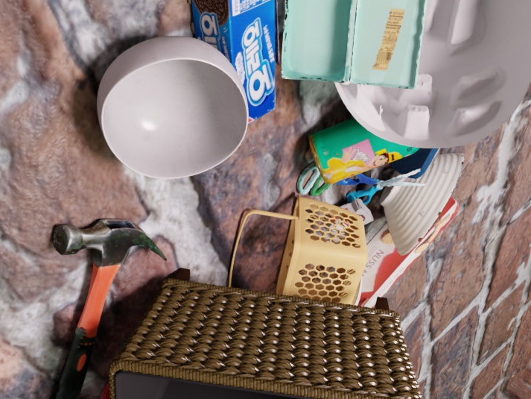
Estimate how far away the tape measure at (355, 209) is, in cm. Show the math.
Edges: (347, 203), (372, 221)
Real size across the view ~ 4.6 cm
Size in the image = sqrt((372 - 347)**2 + (221 - 203)**2) = 31 px
Focal length ~ 680 px
Distance from the camera = focal length * real size / size in the image = 680 * 4.6 / 31 = 100.9 cm
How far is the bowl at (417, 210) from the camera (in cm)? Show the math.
Edges: (462, 154), (393, 243)
Real size across the view ~ 17.1 cm
Size in the image = sqrt((462 - 393)**2 + (243 - 154)**2) = 113 px
Distance from the camera = focal length * real size / size in the image = 680 * 17.1 / 113 = 102.9 cm
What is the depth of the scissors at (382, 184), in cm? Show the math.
Edges: (348, 193), (419, 172)
Real size across the view ~ 10.4 cm
Size in the image = sqrt((419 - 348)**2 + (193 - 172)**2) = 74 px
Distance from the camera = focal length * real size / size in the image = 680 * 10.4 / 74 = 95.6 cm
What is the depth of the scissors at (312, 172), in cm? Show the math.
Edges: (328, 127), (312, 196)
Real size across the view ~ 9.3 cm
Size in the image = sqrt((328 - 312)**2 + (196 - 127)**2) = 71 px
Distance from the camera = focal length * real size / size in the image = 680 * 9.3 / 71 = 89.1 cm
